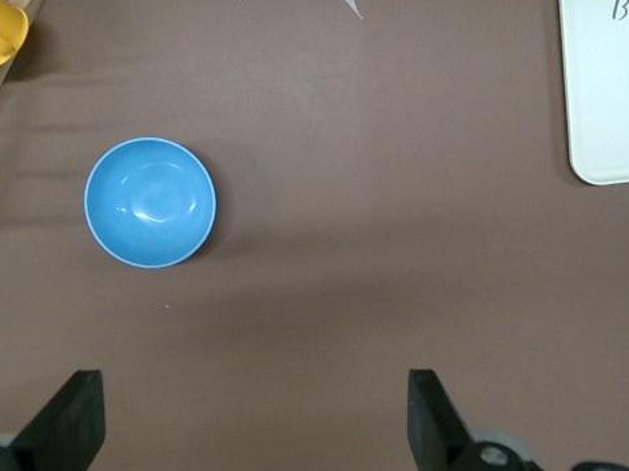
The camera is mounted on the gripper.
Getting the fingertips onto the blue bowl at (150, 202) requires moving 5.6 in to the left, 0.4 in up and 15.7 in forward.
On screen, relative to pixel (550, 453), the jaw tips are higher.
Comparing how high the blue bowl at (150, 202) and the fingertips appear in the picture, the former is higher.
